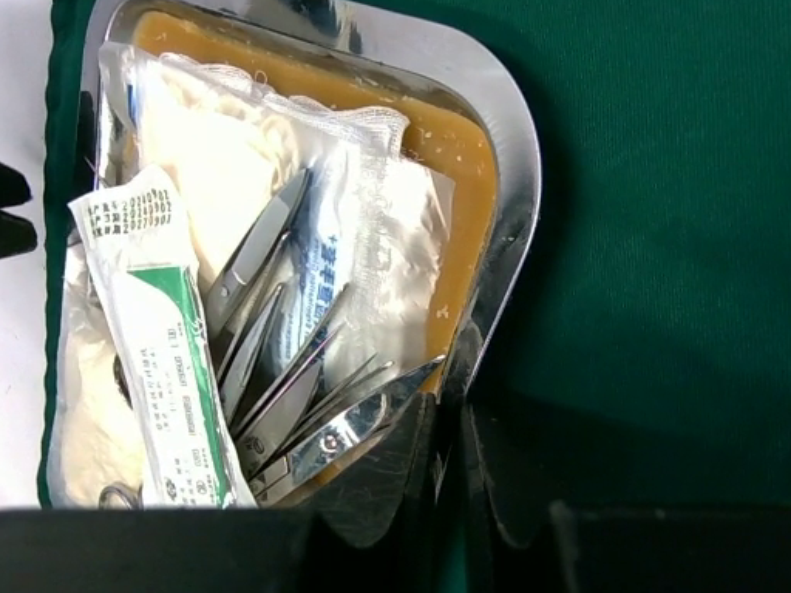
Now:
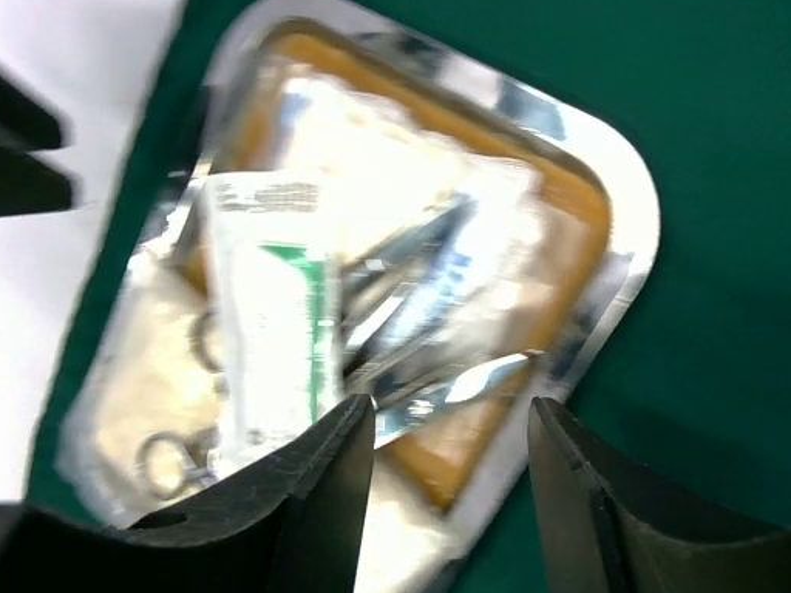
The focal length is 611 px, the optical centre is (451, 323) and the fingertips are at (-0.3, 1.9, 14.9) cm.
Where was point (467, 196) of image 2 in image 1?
[312, 171]
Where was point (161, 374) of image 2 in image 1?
[100, 422]
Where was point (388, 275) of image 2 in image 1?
[256, 284]
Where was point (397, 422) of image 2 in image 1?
[313, 458]
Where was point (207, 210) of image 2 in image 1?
[87, 238]
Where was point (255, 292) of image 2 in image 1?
[137, 325]
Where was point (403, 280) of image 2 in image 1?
[272, 287]
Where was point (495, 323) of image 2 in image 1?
[382, 327]
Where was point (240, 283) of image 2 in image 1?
[124, 317]
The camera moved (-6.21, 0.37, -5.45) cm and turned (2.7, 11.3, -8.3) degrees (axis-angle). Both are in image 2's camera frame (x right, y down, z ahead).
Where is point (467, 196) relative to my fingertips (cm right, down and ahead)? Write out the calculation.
Same point in image 1: (312, 171)
Lens distortion: small
Without the rotation = (312, 171) rotated by (-2.7, -11.3, 8.3) degrees = (204, 164)
Shift in x = 204 − 467 = -263 px
Pixels from centre = 204 − 451 = -247 px
Depth = (focal length × move right − pixels from centre × move ahead) ÷ shift = (611 × (-6.21) − (-247) × (-5.45)) ÷ (-263) = (-3794.31 − 1346.15) ÷ (-263) = -5140.46 ÷ (-263) = 19.5 cm
Right of the camera = (x − centre x) × depth ÷ focal length = (467 − 451) × 19.5 ÷ 611 = 0.5 cm
Down from the camera = (y − centre y) × depth ÷ focal length = (196 − 323) × 19.5 ÷ 611 = -4.1 cm
Offset = (right, down, depth) − fingertips = (0.5, -4.1, 19.5) − (-0.3, 1.9, 14.9) = (0.8, -6.0, 4.6) cm
If I closed now, would that point be between the fingertips? no
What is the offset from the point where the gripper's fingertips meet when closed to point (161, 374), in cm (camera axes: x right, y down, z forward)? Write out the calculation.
Same point in image 1: (100, 422)
Lens distortion: small
Without the rotation = (100, 422) rotated by (-2.7, -11.3, 8.3) degrees = (-102, 399)
Shift in x = -102 − 161 = -263 px
Pixels from centre = -102 − 451 = -553 px
Depth = (focal length × move right − pixels from centre × move ahead) ÷ shift = (611 × (-6.21) − (-553) × (-5.45)) ÷ (-263) = (-3794.31 − 3013.85) ÷ (-263) = -6808.16 ÷ (-263) = 25.9 cm
Right of the camera = (x − centre x) × depth ÷ focal length = (161 − 451) × 25.9 ÷ 611 = -12.3 cm
Down from the camera = (y − centre y) × depth ÷ focal length = (374 − 323) × 25.9 ÷ 611 = 2.2 cm
Offset = (right, down, depth) − fingertips = (-12.3, 2.2, 25.9) − (-0.3, 1.9, 14.9) = (-12.0, 0.3, 11.0) cm
If I closed now, would that point be between the fingertips? no
